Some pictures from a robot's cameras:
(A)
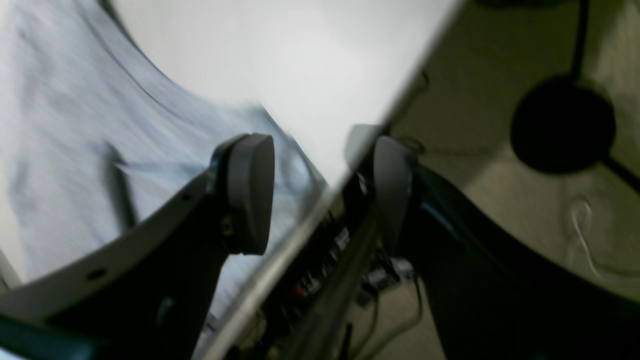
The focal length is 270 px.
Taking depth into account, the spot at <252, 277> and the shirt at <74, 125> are 220 mm apart.
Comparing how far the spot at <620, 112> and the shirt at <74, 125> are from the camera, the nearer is the shirt at <74, 125>.
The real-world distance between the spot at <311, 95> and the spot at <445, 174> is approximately 760 mm.
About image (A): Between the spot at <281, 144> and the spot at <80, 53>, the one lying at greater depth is the spot at <80, 53>.
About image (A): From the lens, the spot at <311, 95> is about 159 mm away.
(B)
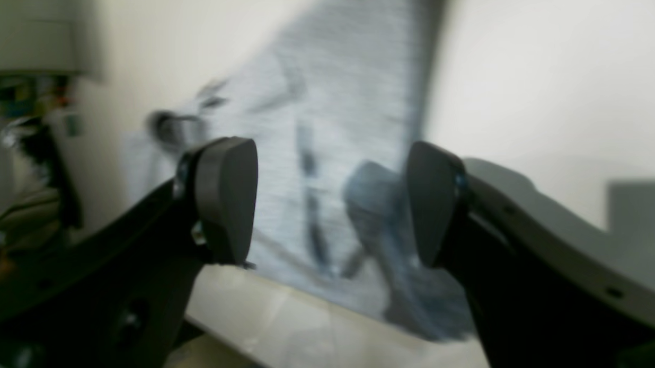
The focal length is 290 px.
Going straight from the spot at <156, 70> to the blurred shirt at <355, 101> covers 297 mm.
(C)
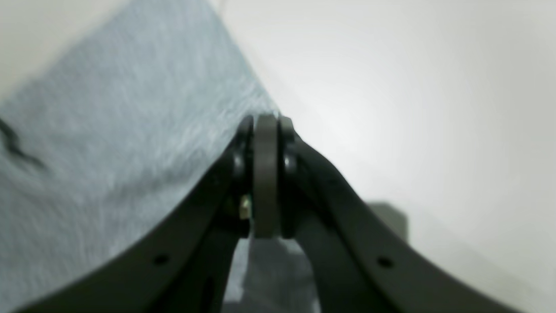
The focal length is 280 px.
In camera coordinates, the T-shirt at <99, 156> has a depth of 169 mm.
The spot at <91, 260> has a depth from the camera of 164 mm.
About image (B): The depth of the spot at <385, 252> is 180 mm.
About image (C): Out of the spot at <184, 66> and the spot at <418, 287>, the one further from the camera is the spot at <184, 66>.
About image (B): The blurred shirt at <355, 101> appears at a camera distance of 179 mm.
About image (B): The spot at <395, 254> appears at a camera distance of 176 mm.
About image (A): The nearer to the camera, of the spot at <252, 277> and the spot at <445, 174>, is the spot at <252, 277>.
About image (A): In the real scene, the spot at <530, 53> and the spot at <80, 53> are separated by 845 mm, point to point.
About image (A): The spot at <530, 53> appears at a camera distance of 651 mm.
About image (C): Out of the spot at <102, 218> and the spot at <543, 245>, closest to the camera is the spot at <543, 245>.
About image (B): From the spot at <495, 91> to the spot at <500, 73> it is 8 mm.
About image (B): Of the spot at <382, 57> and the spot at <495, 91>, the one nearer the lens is the spot at <495, 91>.
